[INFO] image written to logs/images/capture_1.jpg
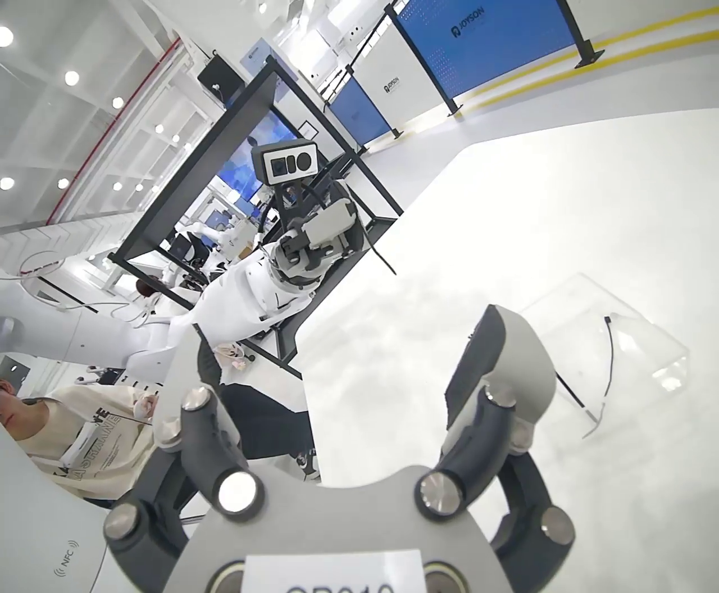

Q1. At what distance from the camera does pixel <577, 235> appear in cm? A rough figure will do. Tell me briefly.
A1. Close to 27 cm.

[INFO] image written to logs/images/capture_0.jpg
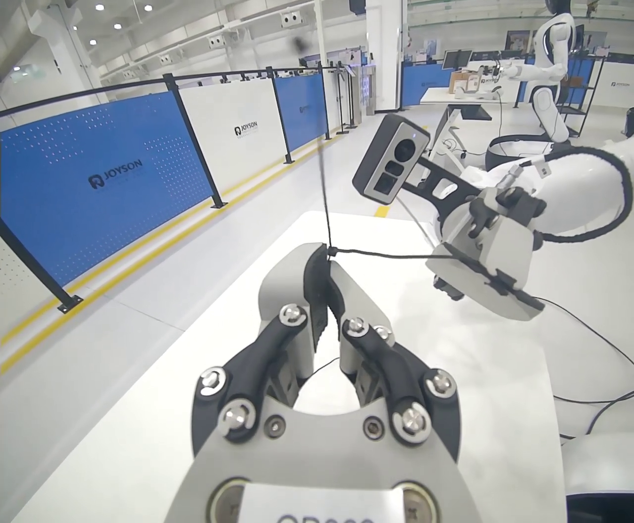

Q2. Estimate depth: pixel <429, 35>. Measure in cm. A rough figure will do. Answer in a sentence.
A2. The depth is 407 cm.

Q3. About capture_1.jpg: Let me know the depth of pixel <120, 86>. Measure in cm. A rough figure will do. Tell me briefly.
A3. About 347 cm from the camera.

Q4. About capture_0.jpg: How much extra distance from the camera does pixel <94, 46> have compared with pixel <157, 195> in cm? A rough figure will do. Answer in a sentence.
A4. Pixel <94, 46> is farther by 195 cm.

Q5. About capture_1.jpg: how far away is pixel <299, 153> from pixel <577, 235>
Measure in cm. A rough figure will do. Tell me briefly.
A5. 30 cm

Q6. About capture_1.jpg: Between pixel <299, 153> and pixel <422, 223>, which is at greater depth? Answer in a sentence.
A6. That would be pixel <422, 223>.

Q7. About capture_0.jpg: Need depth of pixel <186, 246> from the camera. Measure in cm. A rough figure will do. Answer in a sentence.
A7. Its depth is about 195 cm.

